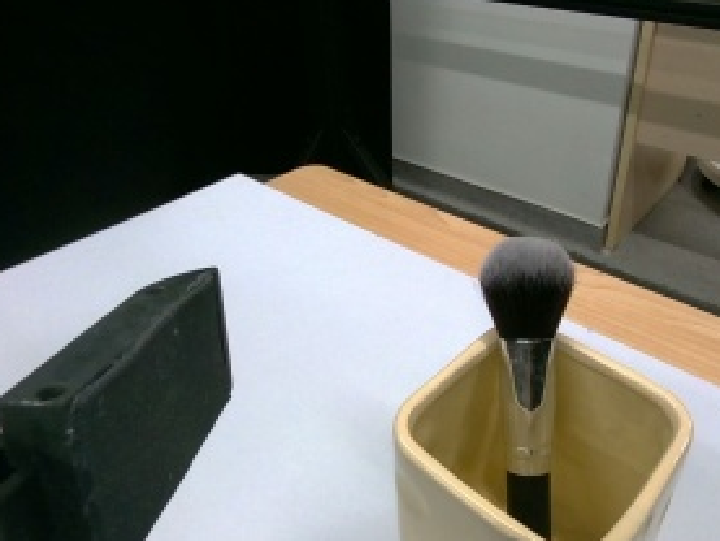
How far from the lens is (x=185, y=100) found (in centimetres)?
143.6

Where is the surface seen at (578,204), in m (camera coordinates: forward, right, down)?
(1.494, 0.602, -0.183)

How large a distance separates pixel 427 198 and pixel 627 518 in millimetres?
1654

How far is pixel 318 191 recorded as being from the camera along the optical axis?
614mm

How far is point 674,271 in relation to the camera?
1.386 m

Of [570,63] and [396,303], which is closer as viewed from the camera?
[396,303]

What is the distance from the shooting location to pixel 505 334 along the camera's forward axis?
20.3cm

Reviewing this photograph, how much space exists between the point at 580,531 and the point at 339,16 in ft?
4.538

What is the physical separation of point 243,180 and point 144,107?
2.983 ft

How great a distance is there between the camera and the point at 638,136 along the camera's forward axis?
1313 mm

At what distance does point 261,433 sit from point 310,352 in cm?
6.8

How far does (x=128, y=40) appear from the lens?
1302mm

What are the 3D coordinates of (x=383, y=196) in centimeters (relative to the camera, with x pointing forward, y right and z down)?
(59.2, 2.6, -7.8)

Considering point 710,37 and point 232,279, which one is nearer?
point 232,279

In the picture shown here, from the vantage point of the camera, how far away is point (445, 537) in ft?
0.589

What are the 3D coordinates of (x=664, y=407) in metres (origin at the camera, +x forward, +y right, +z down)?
(0.183, 0.104, 0.047)

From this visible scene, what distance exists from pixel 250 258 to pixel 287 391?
15.8cm

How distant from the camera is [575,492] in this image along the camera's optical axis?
0.779 ft

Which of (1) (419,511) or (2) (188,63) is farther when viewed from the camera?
(2) (188,63)

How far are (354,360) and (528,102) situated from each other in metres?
1.280

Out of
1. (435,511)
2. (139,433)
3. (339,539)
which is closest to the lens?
(139,433)

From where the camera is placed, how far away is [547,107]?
1.426 meters

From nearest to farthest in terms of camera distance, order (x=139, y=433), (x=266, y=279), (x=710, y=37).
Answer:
(x=139, y=433), (x=266, y=279), (x=710, y=37)
